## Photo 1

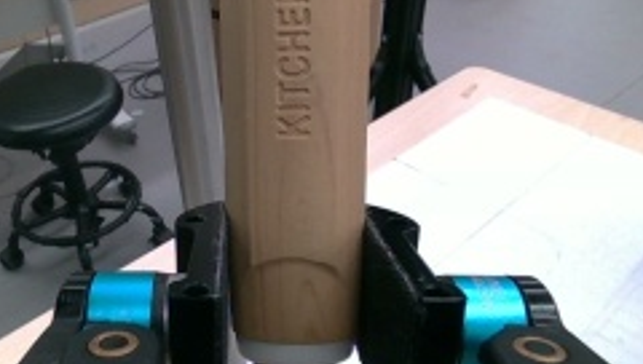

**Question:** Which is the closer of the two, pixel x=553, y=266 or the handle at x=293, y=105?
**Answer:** handle at x=293, y=105

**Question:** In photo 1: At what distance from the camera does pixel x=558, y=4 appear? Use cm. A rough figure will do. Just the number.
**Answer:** 270

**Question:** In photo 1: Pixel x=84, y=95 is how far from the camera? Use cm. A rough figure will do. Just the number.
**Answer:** 116

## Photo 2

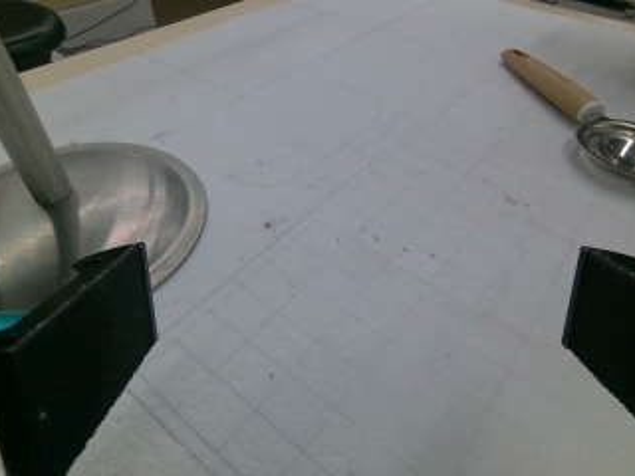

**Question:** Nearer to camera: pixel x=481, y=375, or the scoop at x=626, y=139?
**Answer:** pixel x=481, y=375

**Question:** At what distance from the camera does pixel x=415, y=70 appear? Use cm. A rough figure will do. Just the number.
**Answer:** 39

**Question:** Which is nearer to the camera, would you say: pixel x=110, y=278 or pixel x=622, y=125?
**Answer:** pixel x=110, y=278

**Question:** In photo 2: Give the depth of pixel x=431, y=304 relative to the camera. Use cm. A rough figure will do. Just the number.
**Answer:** 20

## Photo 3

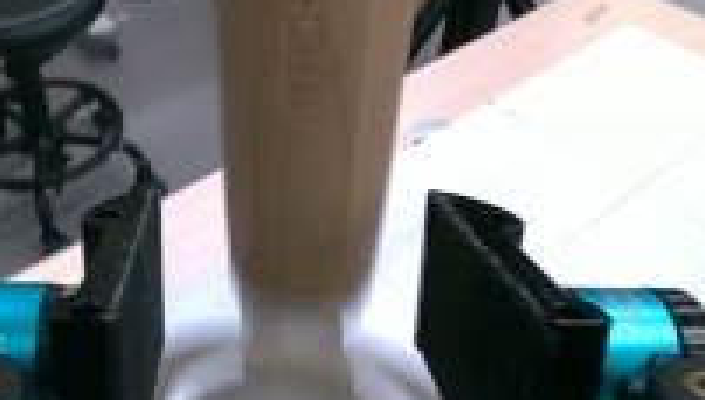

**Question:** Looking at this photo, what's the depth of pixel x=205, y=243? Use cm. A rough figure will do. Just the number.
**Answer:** 49

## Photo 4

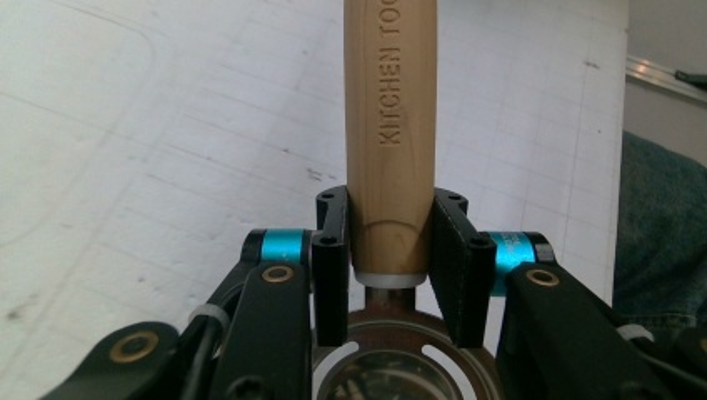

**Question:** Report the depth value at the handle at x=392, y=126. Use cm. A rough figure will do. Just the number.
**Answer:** 9

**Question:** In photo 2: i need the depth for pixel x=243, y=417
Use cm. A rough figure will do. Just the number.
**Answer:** 16

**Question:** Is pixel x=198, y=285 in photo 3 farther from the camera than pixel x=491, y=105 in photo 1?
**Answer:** no

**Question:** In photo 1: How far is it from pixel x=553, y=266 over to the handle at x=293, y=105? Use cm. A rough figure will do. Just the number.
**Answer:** 51

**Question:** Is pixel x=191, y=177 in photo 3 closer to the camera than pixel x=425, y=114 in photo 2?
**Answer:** no

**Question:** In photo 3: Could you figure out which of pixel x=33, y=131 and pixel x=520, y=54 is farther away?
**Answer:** pixel x=33, y=131

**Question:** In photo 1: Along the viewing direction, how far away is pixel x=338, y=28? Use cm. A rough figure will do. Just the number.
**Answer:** 9

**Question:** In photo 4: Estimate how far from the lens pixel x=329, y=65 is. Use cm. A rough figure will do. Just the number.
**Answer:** 22

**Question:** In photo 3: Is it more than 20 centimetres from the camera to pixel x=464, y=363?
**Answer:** no

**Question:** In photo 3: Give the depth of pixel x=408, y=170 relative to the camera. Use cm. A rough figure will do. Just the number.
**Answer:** 56

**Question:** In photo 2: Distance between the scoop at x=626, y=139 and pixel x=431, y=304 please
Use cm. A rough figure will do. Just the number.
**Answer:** 22

